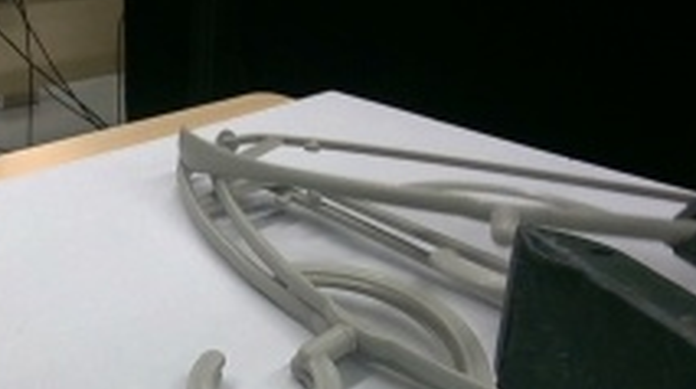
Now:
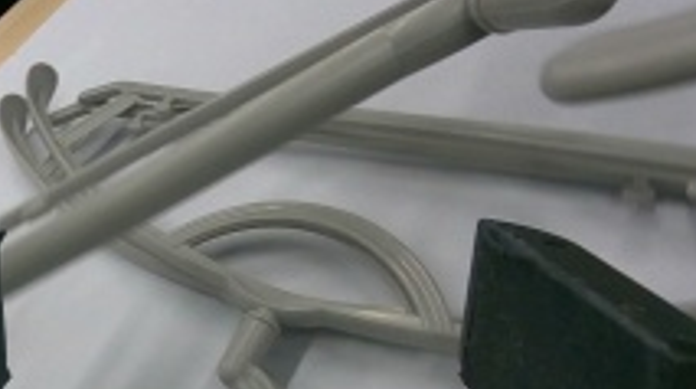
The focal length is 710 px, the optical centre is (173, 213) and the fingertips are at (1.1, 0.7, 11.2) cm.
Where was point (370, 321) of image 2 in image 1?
[428, 362]
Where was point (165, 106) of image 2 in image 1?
[308, 196]
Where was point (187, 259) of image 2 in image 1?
[300, 281]
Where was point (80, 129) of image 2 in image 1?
[241, 182]
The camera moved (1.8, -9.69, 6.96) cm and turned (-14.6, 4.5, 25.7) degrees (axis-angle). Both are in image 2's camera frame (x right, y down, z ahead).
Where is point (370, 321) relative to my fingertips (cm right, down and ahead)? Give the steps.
Same point in image 1: (428, 362)
Lens distortion: small
Corrected for the turn = (428, 362) rotated by (14.6, -4.5, -25.7) degrees = (366, 74)
Shift in y = 74 − 321 = -247 px
Pixels from centre = 74 − 213 = -139 px
Depth = (focal length × move down − pixels from centre × move ahead) / shift = (710 × (-9.69) − (-139) × 6.96) / (-247) = (-6879.9 − (-967.44)) / (-247) = -5912.46 / (-247) = 23.9 cm
Right of the camera = (x − centre x) × depth / focal length = (370 − 173) × 23.9 / 710 = 6.6 cm
Down from the camera = (y − centre y) × depth / focal length = (321 − 213) × 23.9 / 710 = 3.6 cm
From the fingertips = (right, down, depth) − fingertips = (6.6, 3.6, 23.9) − (1.1, 0.7, 11.2) = (5.5, 2.9, 12.7) cm
Would closing now pinch that exact spot? no
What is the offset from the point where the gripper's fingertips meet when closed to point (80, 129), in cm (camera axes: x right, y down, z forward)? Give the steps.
Same point in image 1: (241, 182)
Lens distortion: small
Corrected for the turn = (241, 182) rotated by (14.6, -4.5, -25.7) degrees = (126, -14)
Shift in y = -14 − 129 = -143 px
Pixels from centre = -14 − 213 = -227 px
Depth = (focal length × move down − pixels from centre × move ahead) / shift = (710 × (-9.69) − (-227) × 6.96) / (-143) = (-6879.9 − (-1579.92)) / (-143) = -5299.98 / (-143) = 37.1 cm
Right of the camera = (x − centre x) × depth / focal length = (80 − 173) × 37.1 / 710 = -4.9 cm
Down from the camera = (y − centre y) × depth / focal length = (129 − 213) × 37.1 / 710 = -4.4 cm
From the fingertips = (right, down, depth) − fingertips = (-4.9, -4.4, 37.1) − (1.1, 0.7, 11.2) = (-6.0, -5.1, 25.9) cm
Would closing now pinch that exact spot? no
